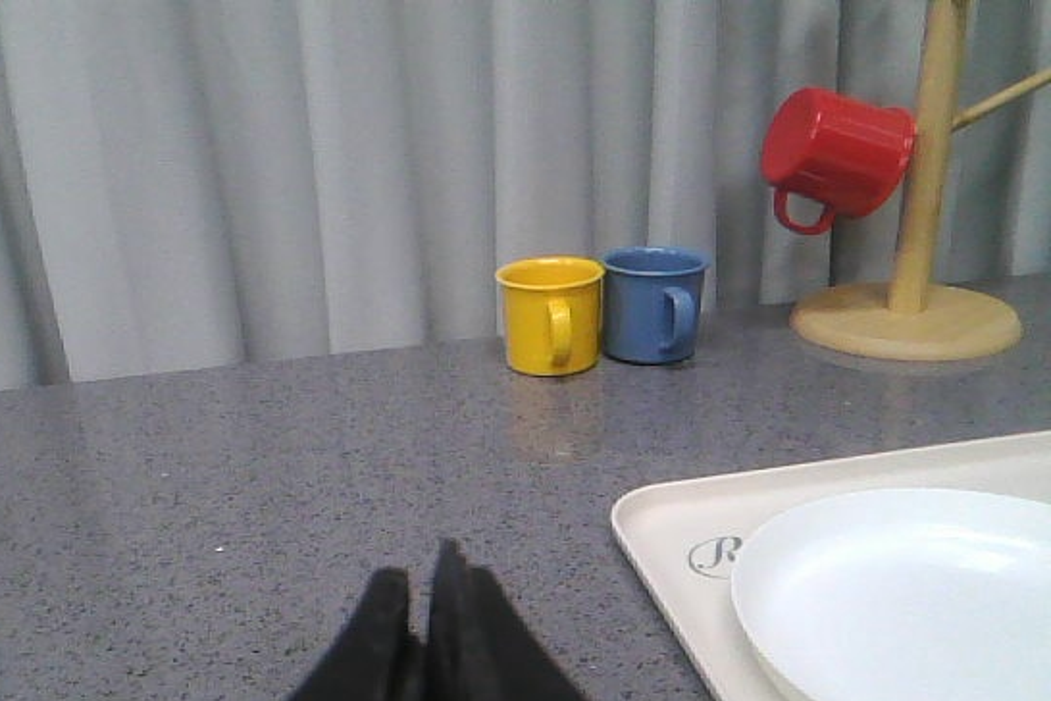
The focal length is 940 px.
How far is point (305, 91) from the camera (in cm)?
67.9
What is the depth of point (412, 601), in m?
0.43
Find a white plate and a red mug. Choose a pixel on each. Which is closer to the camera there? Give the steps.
White plate: at (894, 605), depth ~ 39.6 cm
Red mug: at (840, 149), depth ~ 61.3 cm
Comparison: 39.6 < 61.3
Answer: white plate
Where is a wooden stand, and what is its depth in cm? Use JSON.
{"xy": [903, 318], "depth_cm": 69.3}
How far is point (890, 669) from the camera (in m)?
0.36
